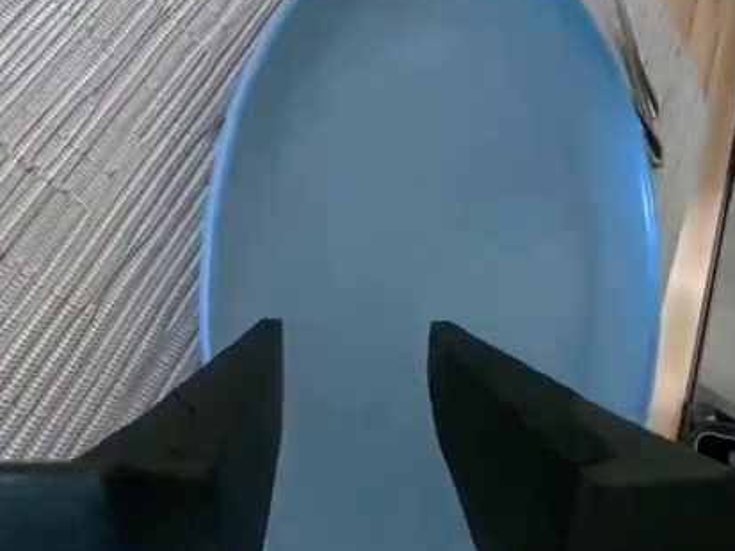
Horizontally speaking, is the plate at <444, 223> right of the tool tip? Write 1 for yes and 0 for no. 1
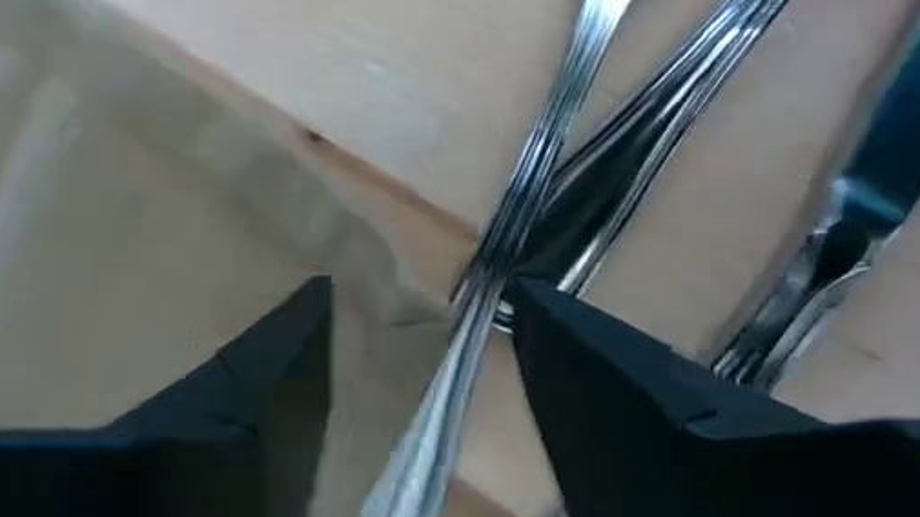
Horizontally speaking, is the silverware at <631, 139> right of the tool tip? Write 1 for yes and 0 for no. 1
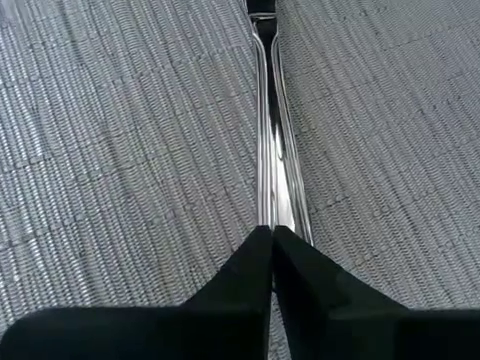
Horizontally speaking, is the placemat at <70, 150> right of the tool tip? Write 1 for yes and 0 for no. 0
